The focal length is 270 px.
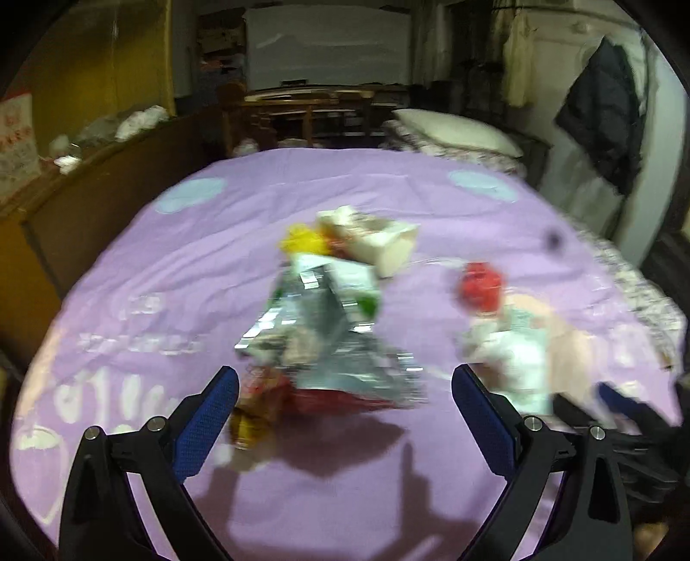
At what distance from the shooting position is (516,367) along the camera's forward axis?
0.15 metres

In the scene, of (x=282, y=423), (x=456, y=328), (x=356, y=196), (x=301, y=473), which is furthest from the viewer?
(x=356, y=196)

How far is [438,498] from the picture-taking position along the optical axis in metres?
0.12

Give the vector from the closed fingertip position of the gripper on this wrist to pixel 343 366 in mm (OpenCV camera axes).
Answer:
(-1, -5, -25)

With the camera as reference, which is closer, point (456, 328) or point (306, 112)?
point (456, 328)

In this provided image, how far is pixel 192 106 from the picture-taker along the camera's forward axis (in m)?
1.65

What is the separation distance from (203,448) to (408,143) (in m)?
1.33

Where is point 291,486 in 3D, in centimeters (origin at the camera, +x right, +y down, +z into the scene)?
(-3.3, 11.6, 12.7)

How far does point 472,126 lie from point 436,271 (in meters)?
1.36

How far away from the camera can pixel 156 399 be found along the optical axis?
0.16 m

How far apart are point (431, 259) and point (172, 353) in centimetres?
27.1

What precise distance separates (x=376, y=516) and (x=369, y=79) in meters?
3.47

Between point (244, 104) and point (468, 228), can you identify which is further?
point (244, 104)

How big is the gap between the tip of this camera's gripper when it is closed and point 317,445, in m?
0.07

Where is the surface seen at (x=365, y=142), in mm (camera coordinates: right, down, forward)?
(134, -1084, 1688)

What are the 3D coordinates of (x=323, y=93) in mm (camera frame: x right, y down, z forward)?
(-148, -1305, 1369)

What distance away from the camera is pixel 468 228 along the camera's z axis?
33.4 centimetres

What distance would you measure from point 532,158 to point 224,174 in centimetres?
174.3

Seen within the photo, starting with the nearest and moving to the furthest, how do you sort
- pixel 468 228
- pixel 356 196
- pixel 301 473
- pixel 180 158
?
1. pixel 301 473
2. pixel 468 228
3. pixel 356 196
4. pixel 180 158

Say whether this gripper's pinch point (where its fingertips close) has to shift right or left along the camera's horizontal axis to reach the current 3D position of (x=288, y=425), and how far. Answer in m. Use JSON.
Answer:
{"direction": "left", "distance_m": 0.038}

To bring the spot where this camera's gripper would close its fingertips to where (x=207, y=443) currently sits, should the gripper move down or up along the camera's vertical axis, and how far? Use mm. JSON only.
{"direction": "down", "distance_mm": 19}

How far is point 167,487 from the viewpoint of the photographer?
40mm

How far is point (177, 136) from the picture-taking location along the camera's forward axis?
0.71 metres

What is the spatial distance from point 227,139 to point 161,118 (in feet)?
1.39

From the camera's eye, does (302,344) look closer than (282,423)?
Yes

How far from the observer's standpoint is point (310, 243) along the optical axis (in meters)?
0.23

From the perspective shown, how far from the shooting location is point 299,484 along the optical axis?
0.13 m
